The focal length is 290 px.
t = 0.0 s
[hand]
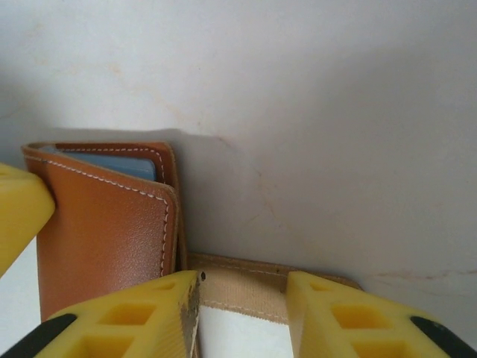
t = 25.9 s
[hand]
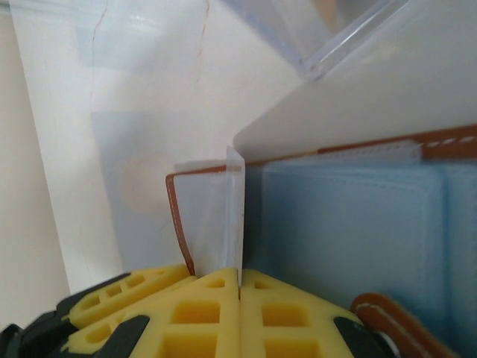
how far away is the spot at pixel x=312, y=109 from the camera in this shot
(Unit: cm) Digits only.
9.4
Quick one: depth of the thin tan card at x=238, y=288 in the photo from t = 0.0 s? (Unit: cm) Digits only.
10.1
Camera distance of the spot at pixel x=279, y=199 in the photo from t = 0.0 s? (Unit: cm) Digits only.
9.0
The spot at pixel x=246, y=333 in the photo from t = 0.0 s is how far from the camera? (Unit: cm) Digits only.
10.8
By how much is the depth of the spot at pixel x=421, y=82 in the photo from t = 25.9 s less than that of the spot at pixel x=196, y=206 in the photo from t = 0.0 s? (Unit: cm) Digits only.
3.1
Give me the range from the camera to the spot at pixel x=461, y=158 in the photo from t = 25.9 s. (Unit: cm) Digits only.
6.4
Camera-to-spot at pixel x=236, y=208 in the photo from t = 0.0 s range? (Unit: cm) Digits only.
9.6
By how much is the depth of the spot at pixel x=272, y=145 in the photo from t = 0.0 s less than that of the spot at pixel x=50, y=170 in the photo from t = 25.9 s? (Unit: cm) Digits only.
41.7
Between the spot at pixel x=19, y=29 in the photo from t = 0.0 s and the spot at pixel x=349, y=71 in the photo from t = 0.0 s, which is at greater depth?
spot at pixel x=19, y=29 in the photo from t = 0.0 s
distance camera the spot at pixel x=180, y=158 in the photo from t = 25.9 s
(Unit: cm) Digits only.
16.2
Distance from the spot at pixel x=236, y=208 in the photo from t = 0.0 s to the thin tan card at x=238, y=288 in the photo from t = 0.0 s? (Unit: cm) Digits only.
2.8
